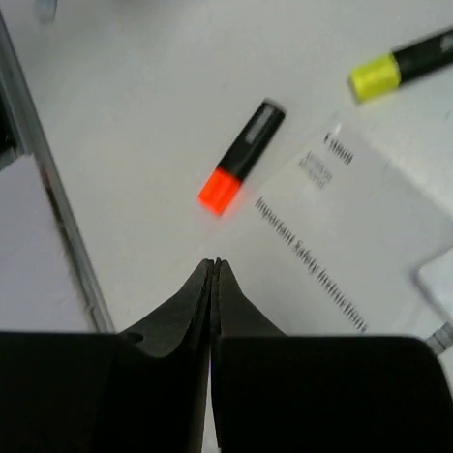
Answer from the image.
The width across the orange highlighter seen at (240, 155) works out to 1.0 in.
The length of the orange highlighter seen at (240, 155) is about 4.2 in.
